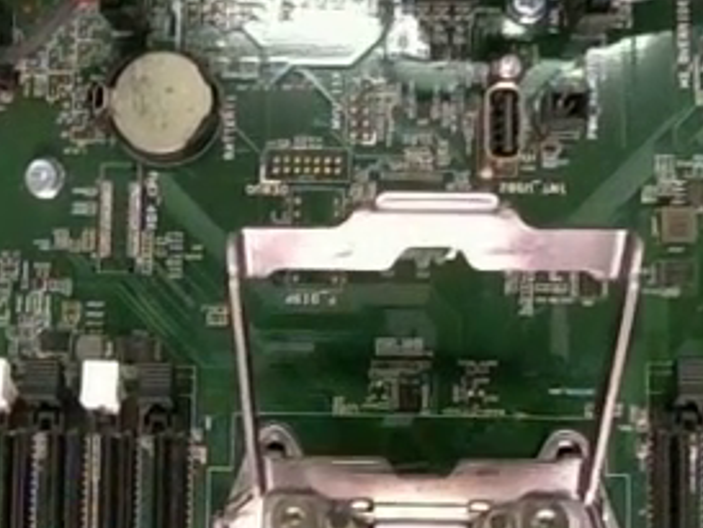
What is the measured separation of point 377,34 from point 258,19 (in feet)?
0.08

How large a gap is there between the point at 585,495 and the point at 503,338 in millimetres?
33

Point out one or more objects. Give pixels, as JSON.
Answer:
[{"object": "cpu cover", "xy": [428, 243]}]

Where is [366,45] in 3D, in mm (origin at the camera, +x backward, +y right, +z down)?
(-202, 3, -43)

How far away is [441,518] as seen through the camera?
7.25 inches

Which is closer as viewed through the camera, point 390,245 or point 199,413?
point 390,245

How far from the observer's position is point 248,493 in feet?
0.61

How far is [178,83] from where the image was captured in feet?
0.65

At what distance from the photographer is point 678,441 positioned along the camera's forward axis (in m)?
0.19

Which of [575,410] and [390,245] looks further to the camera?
[575,410]

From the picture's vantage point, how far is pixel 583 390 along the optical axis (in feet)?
0.64

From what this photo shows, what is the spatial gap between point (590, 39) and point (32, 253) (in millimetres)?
118

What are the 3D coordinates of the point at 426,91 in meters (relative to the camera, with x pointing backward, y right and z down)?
(-0.201, 0.015, -0.034)

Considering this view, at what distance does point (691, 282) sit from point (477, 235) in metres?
0.07

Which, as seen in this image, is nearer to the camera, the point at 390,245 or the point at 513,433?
the point at 390,245

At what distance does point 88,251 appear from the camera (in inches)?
7.88

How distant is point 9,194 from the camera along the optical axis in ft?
0.66

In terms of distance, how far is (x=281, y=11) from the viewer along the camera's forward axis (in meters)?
0.20
